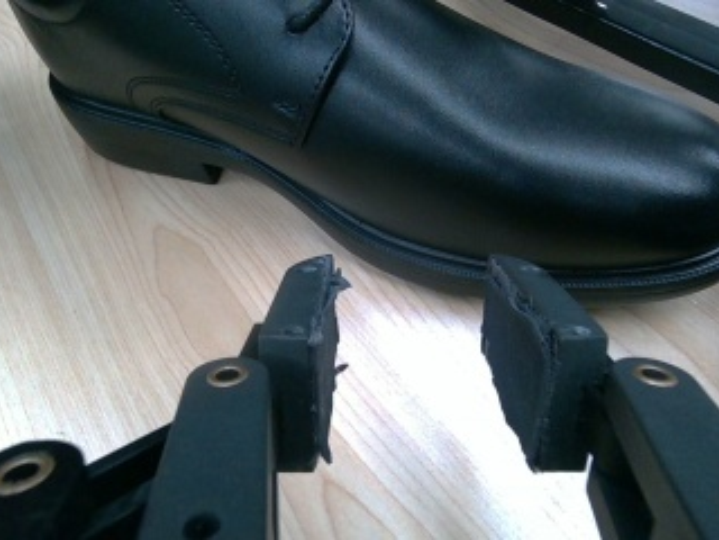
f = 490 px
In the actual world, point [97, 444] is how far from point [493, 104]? Roughly 0.163 meters
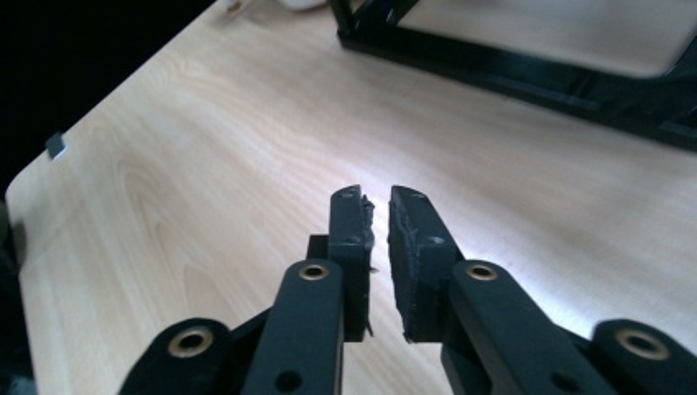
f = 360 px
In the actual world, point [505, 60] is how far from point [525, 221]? Roughly 0.111 meters
